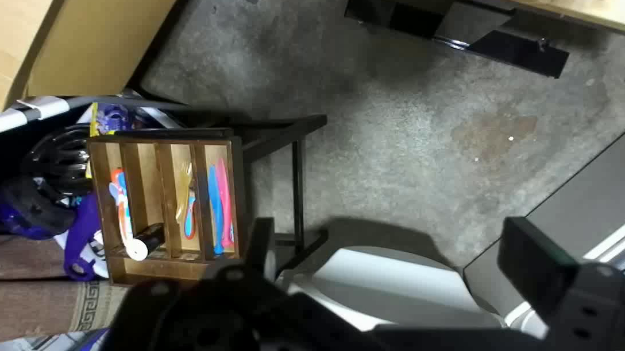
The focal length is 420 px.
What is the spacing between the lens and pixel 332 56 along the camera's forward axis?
1425 mm

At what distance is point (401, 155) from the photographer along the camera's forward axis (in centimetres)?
147.5

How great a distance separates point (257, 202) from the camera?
5.207 feet

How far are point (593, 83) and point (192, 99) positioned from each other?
1332 millimetres

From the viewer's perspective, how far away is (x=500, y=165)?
4.680 feet

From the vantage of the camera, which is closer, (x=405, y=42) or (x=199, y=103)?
(x=405, y=42)

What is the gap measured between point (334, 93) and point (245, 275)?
1.381 meters

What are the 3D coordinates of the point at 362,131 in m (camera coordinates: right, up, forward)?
(0.176, 0.154, 1.478)

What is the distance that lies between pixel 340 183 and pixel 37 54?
1.016 meters

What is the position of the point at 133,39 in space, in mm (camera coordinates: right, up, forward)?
(-404, 307, 958)

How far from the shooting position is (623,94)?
1.308 m

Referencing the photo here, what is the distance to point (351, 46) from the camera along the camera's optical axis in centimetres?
140.7

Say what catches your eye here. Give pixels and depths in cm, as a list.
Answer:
- wooden divided tray [160, 269]: 86.9 cm

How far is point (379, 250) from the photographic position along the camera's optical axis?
1.026 m

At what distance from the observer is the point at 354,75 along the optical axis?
143.2cm

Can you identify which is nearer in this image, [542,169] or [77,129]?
[77,129]

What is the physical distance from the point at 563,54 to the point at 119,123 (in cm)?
132.5

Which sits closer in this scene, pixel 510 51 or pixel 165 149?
pixel 165 149
